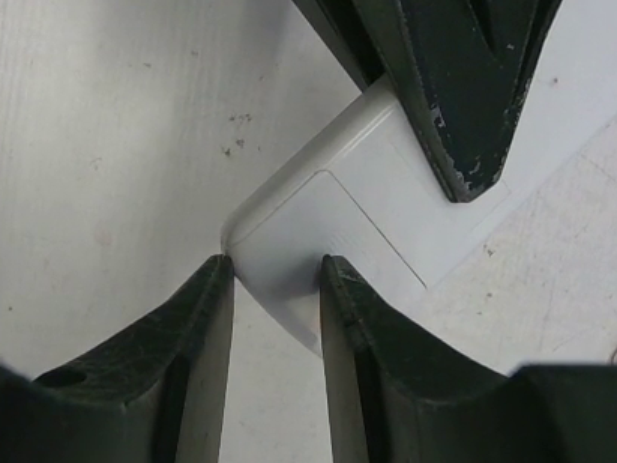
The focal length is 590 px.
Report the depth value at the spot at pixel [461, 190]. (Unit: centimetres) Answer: 14.9 centimetres
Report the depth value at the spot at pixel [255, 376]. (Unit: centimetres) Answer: 29.1 centimetres
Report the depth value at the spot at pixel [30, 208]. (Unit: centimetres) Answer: 24.6 centimetres
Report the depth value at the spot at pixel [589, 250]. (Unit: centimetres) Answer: 34.9 centimetres
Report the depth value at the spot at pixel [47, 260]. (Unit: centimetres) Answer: 25.1 centimetres
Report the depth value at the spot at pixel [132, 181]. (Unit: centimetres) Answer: 25.8 centimetres
